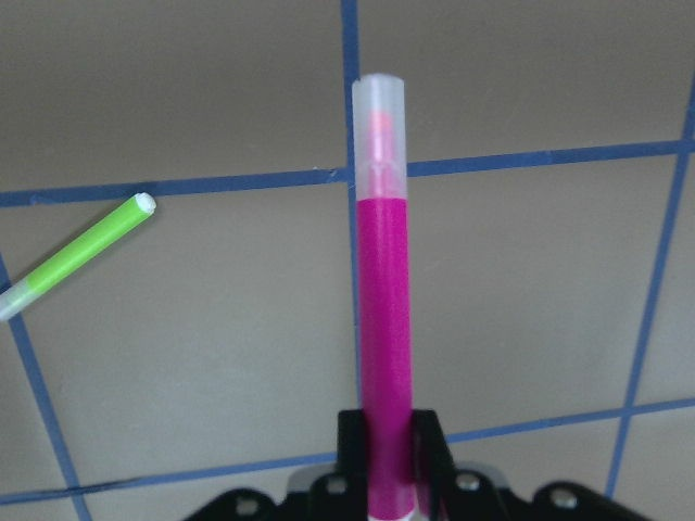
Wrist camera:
- camera distance: the spot at (48, 468) less than the spot at (584, 105)? Yes or no?
= no
- Say which is nearer to the lens: the spot at (71, 151) or the spot at (53, 423).
= spot at (71, 151)
- What distance is the spot at (66, 396) from the camera at (cm)?
= 37.6
